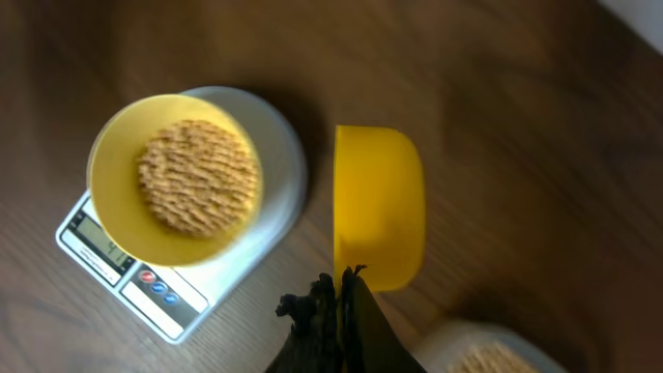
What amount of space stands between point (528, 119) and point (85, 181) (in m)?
0.413

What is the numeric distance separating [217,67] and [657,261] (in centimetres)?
44.3

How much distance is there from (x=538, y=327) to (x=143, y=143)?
0.382 m

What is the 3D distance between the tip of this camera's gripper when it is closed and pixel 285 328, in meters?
0.248

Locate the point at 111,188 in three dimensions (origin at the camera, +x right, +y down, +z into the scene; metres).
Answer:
(-0.157, 0.002, 0.241)

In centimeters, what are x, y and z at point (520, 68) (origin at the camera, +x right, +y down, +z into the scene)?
(17.3, -10.4, 30.1)

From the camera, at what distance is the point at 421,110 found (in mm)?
304

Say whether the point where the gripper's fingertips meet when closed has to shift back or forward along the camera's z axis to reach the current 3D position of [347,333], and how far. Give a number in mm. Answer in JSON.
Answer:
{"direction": "back", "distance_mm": 26}

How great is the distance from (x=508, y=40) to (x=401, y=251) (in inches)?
10.73

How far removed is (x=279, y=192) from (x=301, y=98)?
91 millimetres

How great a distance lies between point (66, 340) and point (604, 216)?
521 millimetres

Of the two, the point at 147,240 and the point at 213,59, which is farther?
the point at 213,59

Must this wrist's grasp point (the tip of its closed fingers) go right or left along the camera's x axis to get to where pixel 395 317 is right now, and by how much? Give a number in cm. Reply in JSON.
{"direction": "right", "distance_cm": 6.3}

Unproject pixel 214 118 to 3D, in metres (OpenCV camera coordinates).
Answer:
(-0.084, -0.049, 0.249)

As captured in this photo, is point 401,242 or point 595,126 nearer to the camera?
point 401,242

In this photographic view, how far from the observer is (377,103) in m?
0.304

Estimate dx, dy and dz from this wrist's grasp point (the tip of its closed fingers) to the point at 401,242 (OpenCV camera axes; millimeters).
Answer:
(26, -14, 24)

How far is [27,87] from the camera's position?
0.307m

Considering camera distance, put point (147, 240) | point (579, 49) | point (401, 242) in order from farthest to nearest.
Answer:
1. point (579, 49)
2. point (147, 240)
3. point (401, 242)

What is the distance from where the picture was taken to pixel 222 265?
11.42 inches

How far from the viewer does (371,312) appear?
73mm

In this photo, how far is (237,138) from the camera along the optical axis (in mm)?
260

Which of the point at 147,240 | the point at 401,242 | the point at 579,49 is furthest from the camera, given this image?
the point at 579,49

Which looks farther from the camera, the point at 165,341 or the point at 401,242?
the point at 165,341

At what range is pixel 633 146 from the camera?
0.303m

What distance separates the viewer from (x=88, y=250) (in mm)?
298

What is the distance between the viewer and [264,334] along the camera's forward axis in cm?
31.8
